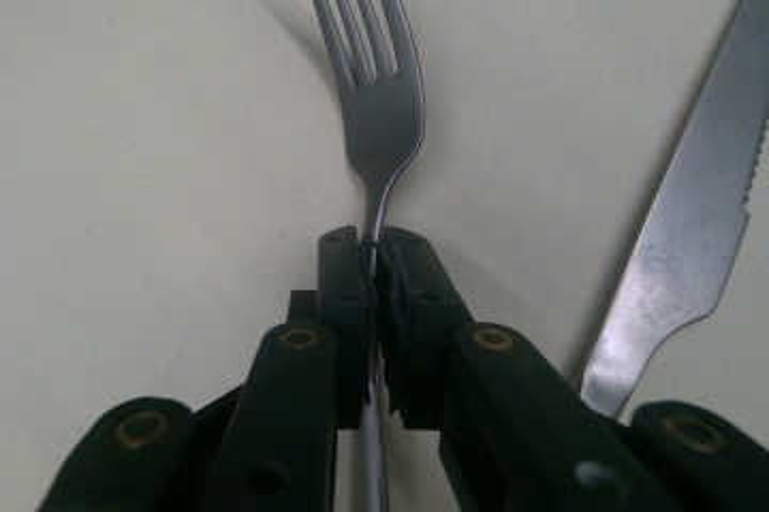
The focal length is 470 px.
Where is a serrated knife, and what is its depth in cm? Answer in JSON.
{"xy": [693, 225], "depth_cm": 10.8}
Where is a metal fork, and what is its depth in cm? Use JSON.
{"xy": [377, 97], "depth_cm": 9.9}
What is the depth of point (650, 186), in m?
0.111
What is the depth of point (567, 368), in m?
0.109
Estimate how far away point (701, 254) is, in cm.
10.7
